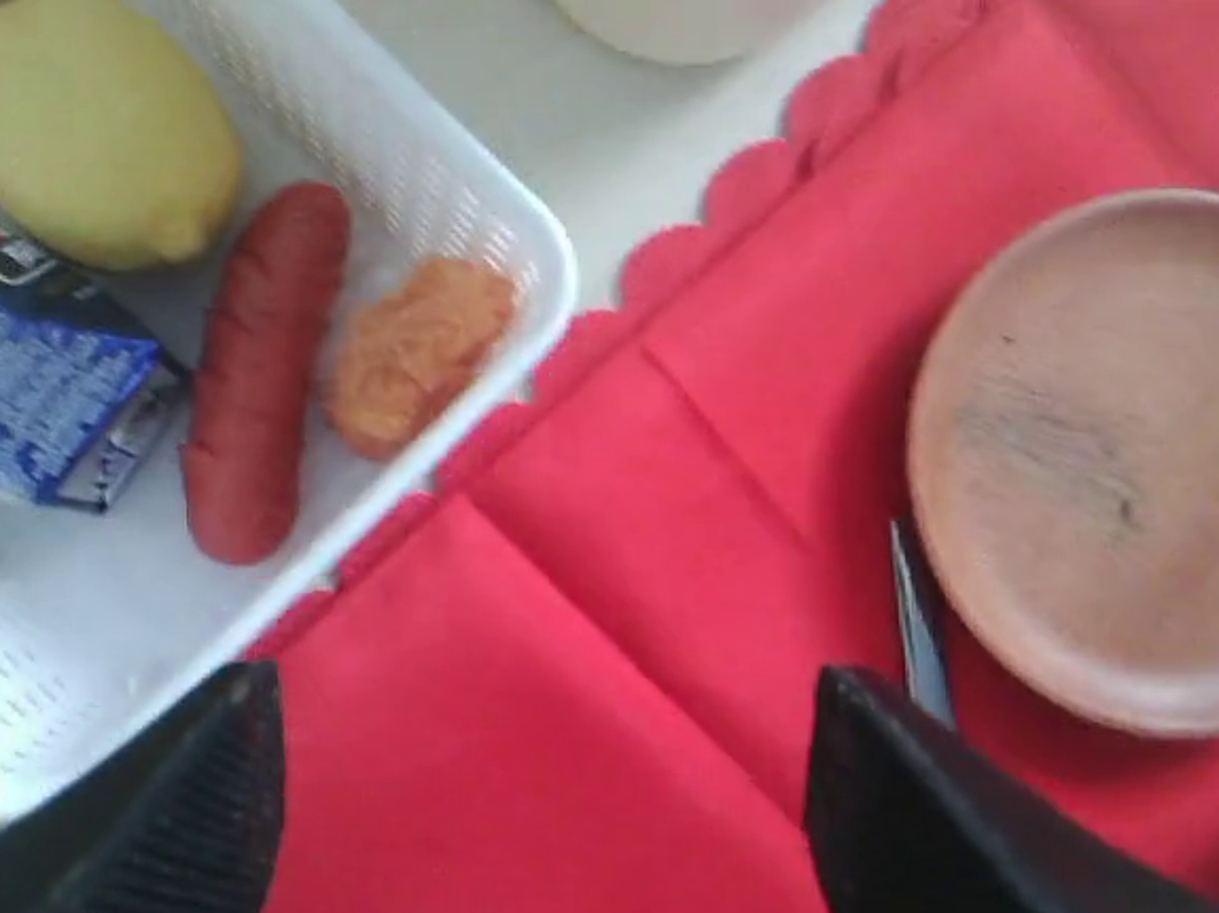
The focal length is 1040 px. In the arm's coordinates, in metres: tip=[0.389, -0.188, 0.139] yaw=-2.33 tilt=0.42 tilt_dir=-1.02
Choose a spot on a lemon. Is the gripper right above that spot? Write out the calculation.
Lemon: pixel (94, 128)
Where the gripper would land: (485, 612)
Offset right in the picture ~ -0.086 m
Offset up in the picture ~ 0.106 m
Picture right, in the arm's axes = (cos(yaw), sin(yaw)) = (cos(-2.33), sin(-2.33)) = (-0.688, -0.725)
Picture up, in the arm's axes = (-sin(yaw), cos(yaw)) = (0.725, -0.688)
Move = offset right * picture right + offset up * picture up = -0.086 * (-0.688, -0.725) + 0.106 * (0.725, -0.688) = (0.136, -0.011) m
Target = tip + move = (0.389, -0.188) + (0.136, -0.011) = (0.525, -0.199) m
Distance to move = sqrt(0.136**2 + (-0.011)**2) = 0.136 m
Lined up (within 0.02 m)? 0.136 >= 0.02, so no
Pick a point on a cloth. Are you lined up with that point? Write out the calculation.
Cloth: pixel (543, 687)
Where the gripper would land: (485, 612)
Offset right in the picture ~ 0.015 m
Offset up in the picture ~ -0.020 m
Picture right, in the arm's axes = (cos(yaw), sin(yaw)) = (cos(-2.33), sin(-2.33)) = (-0.688, -0.725)
Picture up, in the arm's axes = (-sin(yaw), cos(yaw)) = (0.725, -0.688)
Move = offset right * picture right + offset up * picture up = 0.015 * (-0.688, -0.725) + (-0.020) * (0.725, -0.688) = (-0.025, 0.003) m
Target = tip + move = (0.389, -0.188) + (-0.025, 0.003) = (0.364, -0.185) m
Distance to move = sqrt((-0.025)**2 + 0.003**2) = 0.025 m
Lined up (within 0.02 m)? 0.025 >= 0.02, so no
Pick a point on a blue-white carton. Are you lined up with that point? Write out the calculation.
Blue-white carton: pixel (30, 371)
Where the gripper would land: (485, 612)
Offset right in the picture ~ -0.097 m
Offset up in the picture ~ 0.054 m
Picture right, in the arm's axes = (cos(yaw), sin(yaw)) = (cos(-2.33), sin(-2.33)) = (-0.688, -0.725)
Picture up, in the arm's axes = (-sin(yaw), cos(yaw)) = (0.725, -0.688)
Move = offset right * picture right + offset up * picture up = -0.097 * (-0.688, -0.725) + 0.054 * (0.725, -0.688) = (0.106, 0.033) m
Target = tip + move = (0.389, -0.188) + (0.106, 0.033) = (0.495, -0.155) m
Distance to move = sqrt(0.106**2 + 0.033**2) = 0.111 m
Lined up (within 0.02 m)? 0.111 >= 0.02, so no
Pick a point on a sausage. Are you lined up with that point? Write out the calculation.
Sausage: pixel (263, 371)
Where the gripper would land: (485, 612)
Offset right in the picture ~ -0.054 m
Offset up in the picture ~ 0.058 m
Picture right, in the arm's axes = (cos(yaw), sin(yaw)) = (cos(-2.33), sin(-2.33)) = (-0.688, -0.725)
Picture up, in the arm's axes = (-sin(yaw), cos(yaw)) = (0.725, -0.688)
Move = offset right * picture right + offset up * picture up = -0.054 * (-0.688, -0.725) + 0.058 * (0.725, -0.688) = (0.079, -0.001) m
Target = tip + move = (0.389, -0.188) + (0.079, -0.001) = (0.468, -0.189) m
Distance to move = sqrt(0.079**2 + (-0.001)**2) = 0.079 m
Lined up (within 0.02 m)? 0.079 >= 0.02, so no
